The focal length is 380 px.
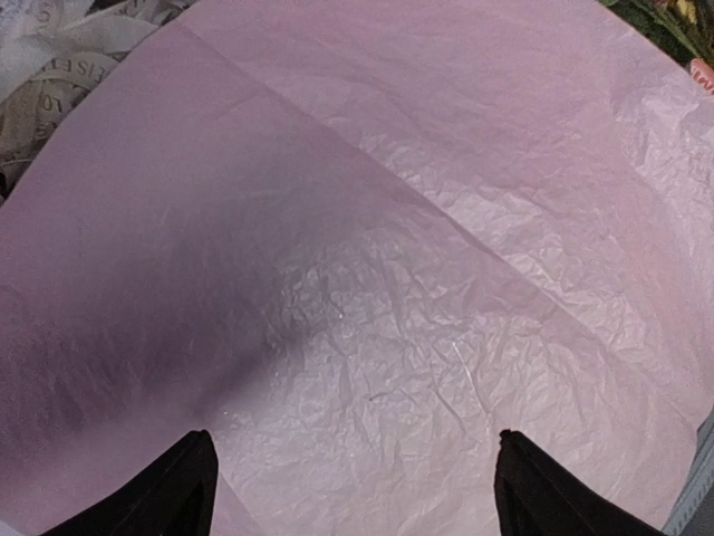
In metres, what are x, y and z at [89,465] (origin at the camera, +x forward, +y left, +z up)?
(0.147, 0.138, -0.106)

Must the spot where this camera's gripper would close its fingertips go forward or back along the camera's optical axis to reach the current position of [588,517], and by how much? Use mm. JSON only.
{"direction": "back", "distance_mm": 43}

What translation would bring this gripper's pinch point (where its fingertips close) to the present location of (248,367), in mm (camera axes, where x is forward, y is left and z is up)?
(84, 52, 0)

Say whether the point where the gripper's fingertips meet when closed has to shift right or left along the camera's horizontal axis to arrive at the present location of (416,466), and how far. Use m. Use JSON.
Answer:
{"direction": "right", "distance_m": 0.035}

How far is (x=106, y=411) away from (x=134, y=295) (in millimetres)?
62

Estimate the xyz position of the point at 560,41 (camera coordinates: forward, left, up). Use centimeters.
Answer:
(25.8, -17.9, 19.1)

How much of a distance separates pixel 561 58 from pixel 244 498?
0.384m

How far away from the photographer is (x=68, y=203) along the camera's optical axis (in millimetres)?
158

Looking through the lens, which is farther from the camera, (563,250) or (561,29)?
(561,29)

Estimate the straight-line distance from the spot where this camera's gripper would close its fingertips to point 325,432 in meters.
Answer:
0.097

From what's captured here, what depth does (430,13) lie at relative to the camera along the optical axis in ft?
0.752

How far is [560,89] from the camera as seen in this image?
0.248 meters

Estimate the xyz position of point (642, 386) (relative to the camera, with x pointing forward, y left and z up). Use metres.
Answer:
(0.236, -0.233, -0.100)

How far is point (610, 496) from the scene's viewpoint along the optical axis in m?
0.220

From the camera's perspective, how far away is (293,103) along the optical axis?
0.653ft

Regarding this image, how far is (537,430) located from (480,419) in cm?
4.8

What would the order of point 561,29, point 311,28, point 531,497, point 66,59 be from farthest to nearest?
point 561,29, point 311,28, point 66,59, point 531,497

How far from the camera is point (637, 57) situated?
25.7 cm

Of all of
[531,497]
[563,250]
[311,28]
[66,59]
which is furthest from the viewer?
[563,250]

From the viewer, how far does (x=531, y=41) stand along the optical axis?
24.8cm

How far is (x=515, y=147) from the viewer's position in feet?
0.750

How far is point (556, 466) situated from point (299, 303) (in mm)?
141

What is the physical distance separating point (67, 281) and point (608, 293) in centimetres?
34.0

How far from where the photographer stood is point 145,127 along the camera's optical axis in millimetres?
176

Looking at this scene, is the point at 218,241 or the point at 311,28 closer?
the point at 218,241

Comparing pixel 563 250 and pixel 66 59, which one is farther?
pixel 563 250

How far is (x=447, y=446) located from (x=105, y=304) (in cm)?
20.0
